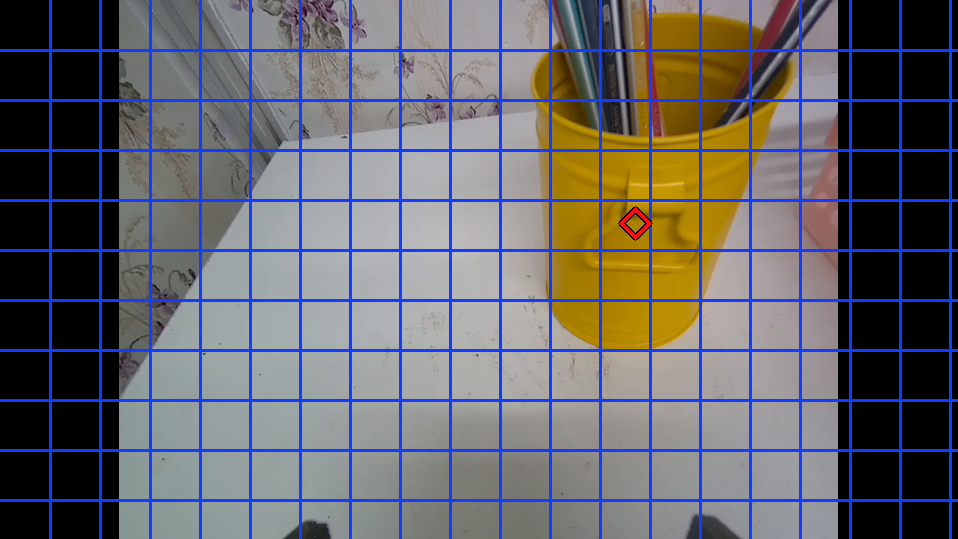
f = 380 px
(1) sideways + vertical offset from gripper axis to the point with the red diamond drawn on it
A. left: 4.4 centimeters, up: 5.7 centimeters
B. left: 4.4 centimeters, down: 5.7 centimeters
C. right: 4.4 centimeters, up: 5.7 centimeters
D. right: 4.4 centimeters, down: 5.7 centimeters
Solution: C
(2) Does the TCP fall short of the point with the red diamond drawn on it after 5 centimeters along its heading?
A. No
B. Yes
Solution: B
